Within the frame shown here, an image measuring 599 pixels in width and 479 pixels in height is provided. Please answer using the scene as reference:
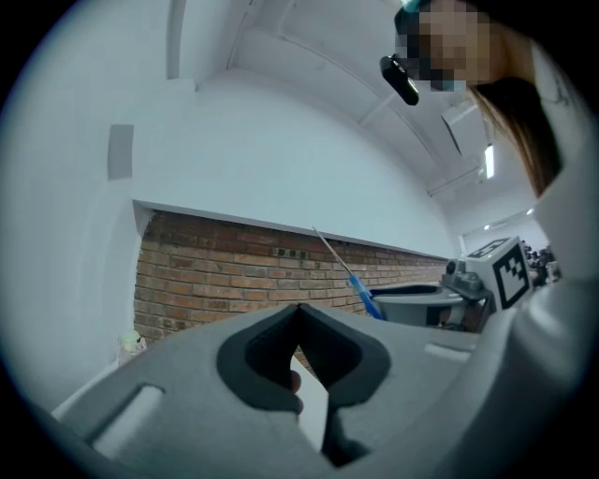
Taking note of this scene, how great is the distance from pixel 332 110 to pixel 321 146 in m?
0.92

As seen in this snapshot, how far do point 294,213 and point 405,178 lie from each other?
2192 millimetres

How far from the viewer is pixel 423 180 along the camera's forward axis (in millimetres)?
2494

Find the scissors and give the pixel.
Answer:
[346,266]

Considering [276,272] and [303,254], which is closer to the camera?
[276,272]

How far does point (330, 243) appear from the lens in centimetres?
95.1

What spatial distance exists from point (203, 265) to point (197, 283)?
8.7 centimetres

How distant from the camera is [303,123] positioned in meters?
0.99

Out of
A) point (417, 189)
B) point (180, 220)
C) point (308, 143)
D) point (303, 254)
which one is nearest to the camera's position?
point (180, 220)

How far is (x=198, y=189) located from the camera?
528mm

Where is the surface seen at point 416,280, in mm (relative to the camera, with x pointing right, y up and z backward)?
(1492, -547, -1453)

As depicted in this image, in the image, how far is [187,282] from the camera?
1.766 feet

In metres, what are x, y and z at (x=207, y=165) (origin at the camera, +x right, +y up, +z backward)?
(-0.435, 0.346, -0.566)

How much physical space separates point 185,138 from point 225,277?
75.4 cm

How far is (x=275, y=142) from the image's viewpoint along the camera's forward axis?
791mm

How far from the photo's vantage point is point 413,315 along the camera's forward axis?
4.22 inches

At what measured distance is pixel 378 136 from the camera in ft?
5.88

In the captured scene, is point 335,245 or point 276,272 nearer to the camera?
point 276,272
